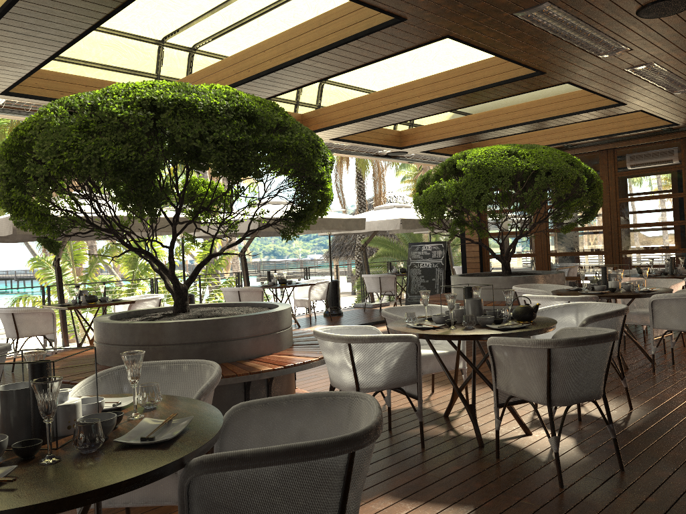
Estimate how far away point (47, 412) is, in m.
1.617
